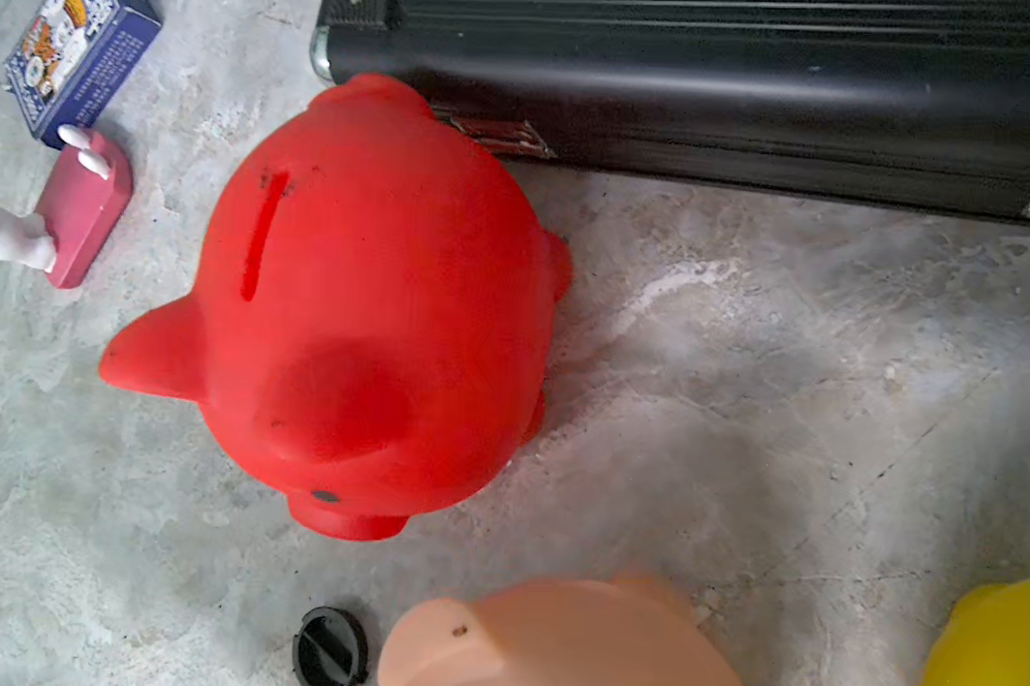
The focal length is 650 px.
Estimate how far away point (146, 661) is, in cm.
30.9
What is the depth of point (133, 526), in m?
0.321
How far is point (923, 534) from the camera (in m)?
0.190
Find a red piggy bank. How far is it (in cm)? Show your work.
Pixel: (356, 338)
Edges: (257, 478), (492, 157)
Apparent size = sqrt((492 - 257)^2 + (478 - 157)^2) = 398 px
Real size: about 10.3 cm
Depth = focal length * real size / apparent size = 650 * 10.3 / 398 = 16.8 cm
